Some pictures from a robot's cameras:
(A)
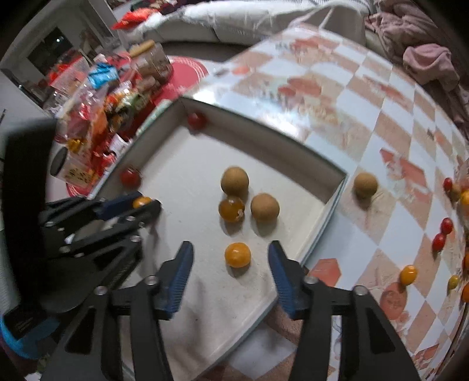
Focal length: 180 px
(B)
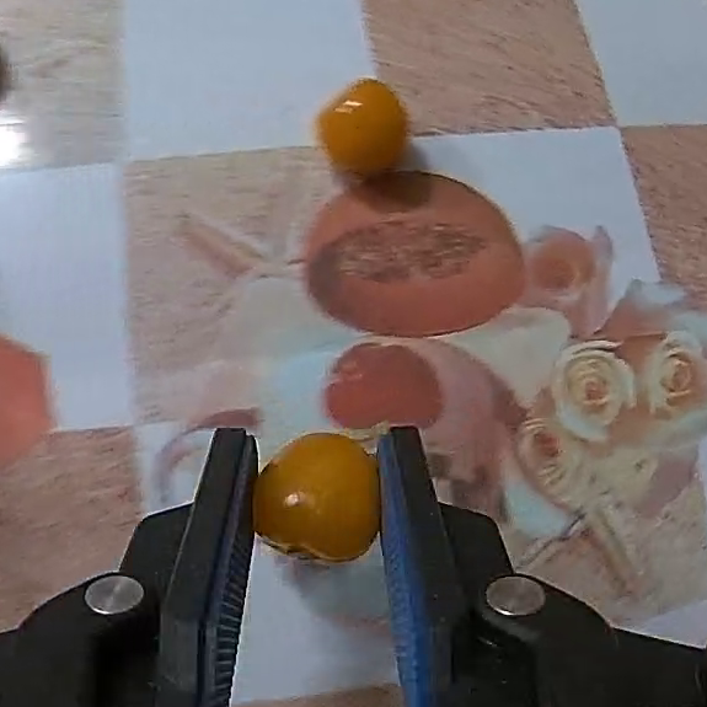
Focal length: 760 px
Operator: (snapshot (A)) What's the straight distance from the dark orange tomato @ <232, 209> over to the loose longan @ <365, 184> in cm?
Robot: Roughly 13.1 cm
